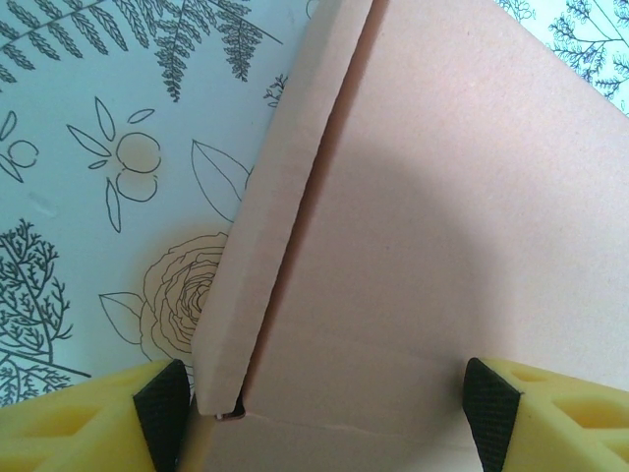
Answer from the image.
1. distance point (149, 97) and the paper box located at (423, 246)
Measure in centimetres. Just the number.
7.7
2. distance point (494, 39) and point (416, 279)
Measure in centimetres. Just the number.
5.8
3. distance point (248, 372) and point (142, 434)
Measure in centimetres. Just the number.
2.3
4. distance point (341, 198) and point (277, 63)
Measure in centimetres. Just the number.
5.7
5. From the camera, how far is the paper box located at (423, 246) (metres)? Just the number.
0.085
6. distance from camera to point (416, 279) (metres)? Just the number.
0.085
